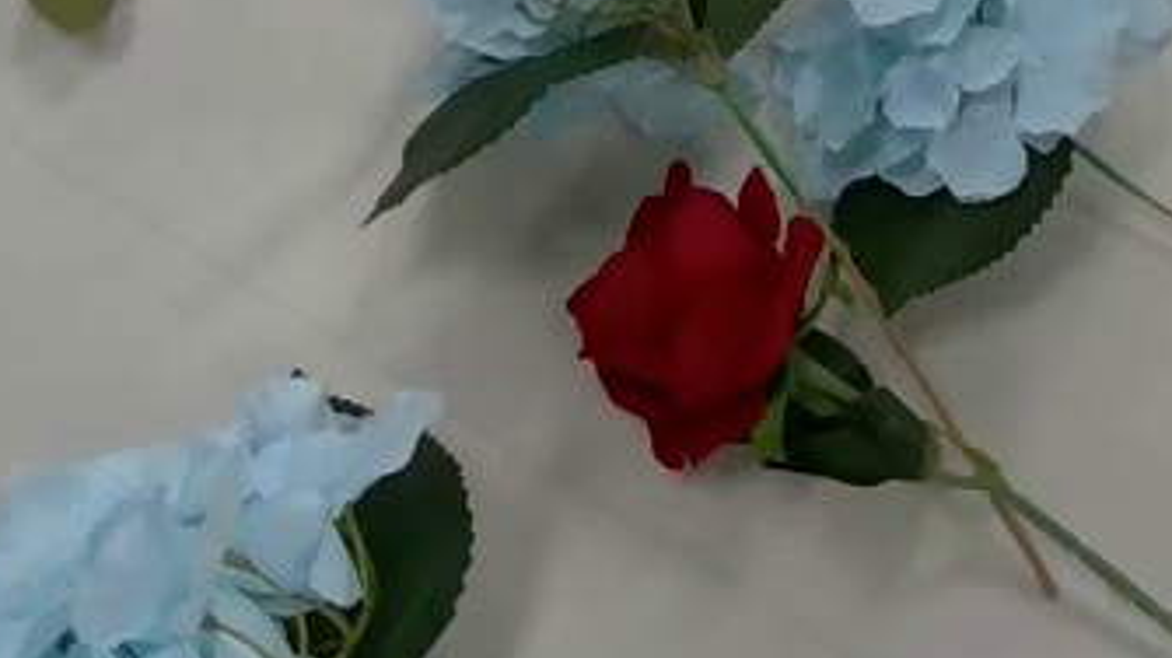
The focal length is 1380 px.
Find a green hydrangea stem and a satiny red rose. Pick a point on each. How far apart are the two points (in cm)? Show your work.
Green hydrangea stem: at (1054, 533), depth ≈ 46.2 cm
Satiny red rose: at (694, 323), depth ≈ 40.3 cm
Offset across the image ≈ 14.4 cm
Depth offset = 46.2 - 40.3 = 5.9 cm
Straight-line distance = √(offset across the image² + depth offset²) = √(14.4² + 5.9²) = 15.6 cm
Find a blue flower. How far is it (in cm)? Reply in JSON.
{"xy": [1002, 19], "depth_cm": 47.4}
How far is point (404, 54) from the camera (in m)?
0.493
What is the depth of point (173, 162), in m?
0.444
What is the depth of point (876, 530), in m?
0.446
